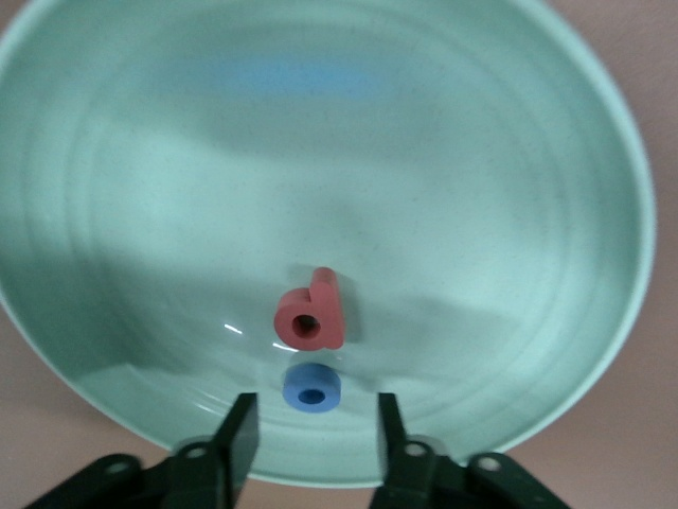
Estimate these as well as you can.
**Question:** I want to know how far the round pale-green plate at column 498, row 191 is from the camera.
**Answer:** Around 12.2 centimetres

**Question:** Checking: how far is point column 127, row 72 from my camera right now?
**Answer:** Around 10.6 centimetres

**Question:** So how far away from us is point column 48, row 306 in this picture?
**Answer:** Around 14.0 centimetres

**Question:** Is it the case that point column 33, row 228 lies farther from the camera than point column 415, row 344?
**Answer:** No

**Question:** I want to know how far point column 539, row 228 is from the camera.
**Answer:** Around 12.6 centimetres

